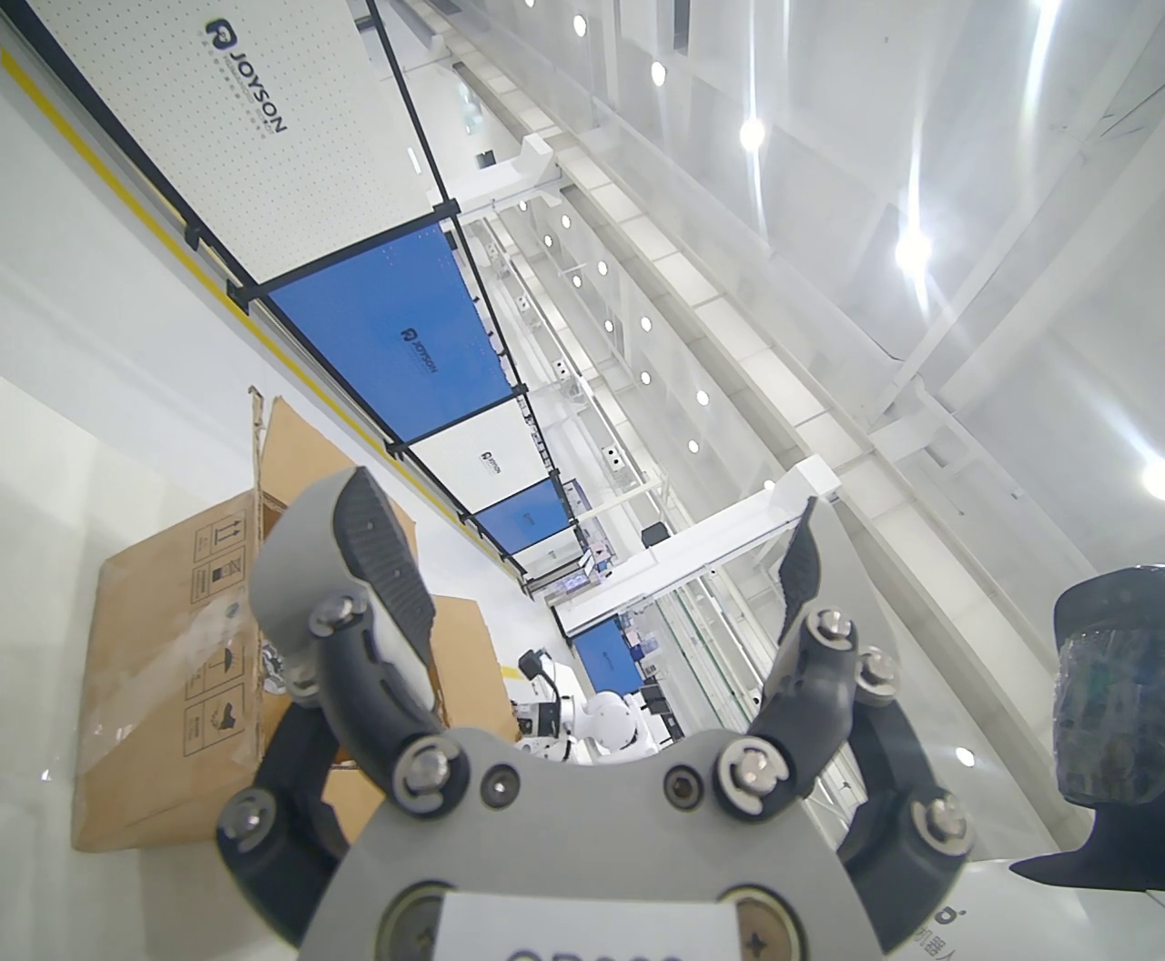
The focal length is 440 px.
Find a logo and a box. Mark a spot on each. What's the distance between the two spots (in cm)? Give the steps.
Logo: at (410, 335), depth ≈ 270.3 cm
Box: at (179, 712), depth ≈ 27.9 cm
Gap in the image plane ≈ 137.8 cm
Depth gap = 270.3 - 27.9 = 242.4 cm
Total distance = √(gap in the image plane² + depth gap²) = √(137.8² + 242.4²) = 278.8 cm
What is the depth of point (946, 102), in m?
3.745
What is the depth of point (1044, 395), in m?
4.587
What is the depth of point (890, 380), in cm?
645.0
